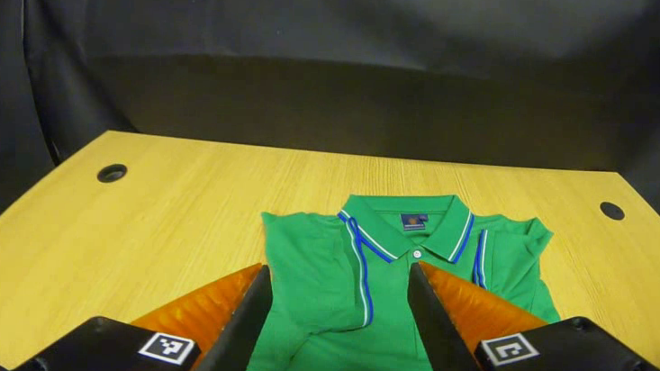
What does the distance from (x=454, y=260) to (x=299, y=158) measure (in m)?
0.315

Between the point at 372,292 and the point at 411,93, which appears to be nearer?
the point at 372,292

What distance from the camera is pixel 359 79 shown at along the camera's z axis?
1.261ft

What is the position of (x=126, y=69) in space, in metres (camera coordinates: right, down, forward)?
(-0.364, -0.220, 0.376)

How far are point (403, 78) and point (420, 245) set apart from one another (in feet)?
0.845

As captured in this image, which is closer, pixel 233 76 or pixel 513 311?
pixel 513 311

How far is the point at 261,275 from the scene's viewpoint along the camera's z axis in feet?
0.454

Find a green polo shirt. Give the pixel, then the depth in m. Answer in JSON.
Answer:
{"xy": [347, 366], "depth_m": 0.219}

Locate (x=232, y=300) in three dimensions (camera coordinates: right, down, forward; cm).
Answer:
(-4.3, 5.8, 11.4)

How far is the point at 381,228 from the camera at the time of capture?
36.2 centimetres

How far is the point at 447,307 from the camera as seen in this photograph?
10.6 centimetres

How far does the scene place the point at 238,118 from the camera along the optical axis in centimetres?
45.8

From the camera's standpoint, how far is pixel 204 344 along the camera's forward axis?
81 mm

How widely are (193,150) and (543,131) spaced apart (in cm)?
65.2

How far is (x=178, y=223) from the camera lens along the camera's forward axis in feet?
1.166

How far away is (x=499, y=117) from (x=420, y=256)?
28.0 cm

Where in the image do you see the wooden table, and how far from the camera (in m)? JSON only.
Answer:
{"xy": [176, 222], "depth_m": 0.356}

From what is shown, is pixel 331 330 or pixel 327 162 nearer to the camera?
pixel 331 330

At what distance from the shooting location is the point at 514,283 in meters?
0.265
